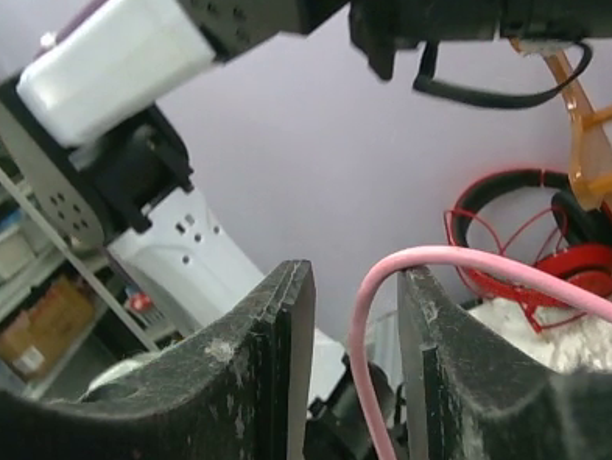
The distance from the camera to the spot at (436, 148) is 701 millimetres.
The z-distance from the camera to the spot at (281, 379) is 105 millimetres.
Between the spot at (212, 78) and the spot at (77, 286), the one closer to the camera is the spot at (212, 78).
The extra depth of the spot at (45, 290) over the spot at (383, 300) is 1620 millimetres.
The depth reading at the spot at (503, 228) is 713 millimetres.
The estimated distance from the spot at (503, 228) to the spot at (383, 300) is 195 millimetres.
